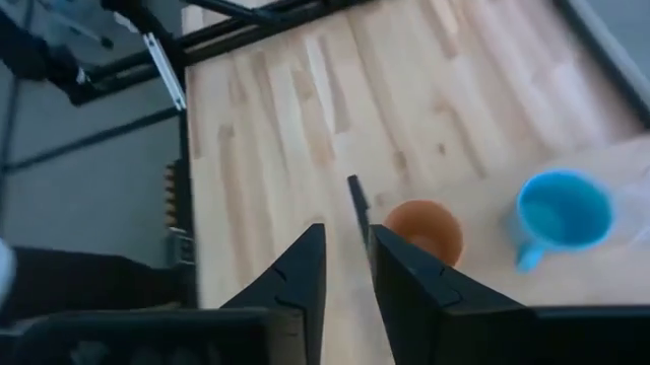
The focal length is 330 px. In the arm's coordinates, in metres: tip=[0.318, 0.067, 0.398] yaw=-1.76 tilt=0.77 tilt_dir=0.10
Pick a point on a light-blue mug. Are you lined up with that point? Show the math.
Light-blue mug: at (561, 219)
Where the gripper would land if it went straight down: (407, 294)
Offset right in the image ≈ 0.200 m
Offset up in the image ≈ 0.085 m
Image right, in the arm's axes = (cos(yaw), sin(yaw)) = (cos(-1.76), sin(-1.76)) = (-0.188, -0.982)
Image up, in the arm's axes = (-sin(yaw), cos(yaw)) = (0.982, -0.188)
Move = offset right · image right + offset up · image up = 0.200 · (-0.188, -0.982) + 0.085 · (0.982, -0.188) = (0.046, -0.212) m
Goal = tip + move = (0.318, 0.067) + (0.046, -0.212) = (0.364, -0.145) m
Length of the move = √(0.046² + (-0.212)²) = 0.217 m
Lined up (within 0.02 m)? 0.217 ≥ 0.02, so no
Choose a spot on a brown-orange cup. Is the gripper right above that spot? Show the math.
Brown-orange cup: at (420, 221)
Where the gripper would land if it went straight down: (407, 294)
Offset right in the image ≈ 0.027 m
Offset up in the image ≈ 0.072 m
Image right, in the arm's axes = (cos(yaw), sin(yaw)) = (cos(-1.76), sin(-1.76)) = (-0.188, -0.982)
Image up, in the arm's axes = (-sin(yaw), cos(yaw)) = (0.982, -0.188)
Move = offset right · image right + offset up · image up = 0.027 · (-0.188, -0.982) + 0.072 · (0.982, -0.188) = (0.066, -0.040) m
Goal = tip + move = (0.318, 0.067) + (0.066, -0.040) = (0.384, 0.027) m
Length of the move = √(0.066² + (-0.040)²) = 0.077 m
Lined up (within 0.02 m)? 0.077 ≥ 0.02, so no
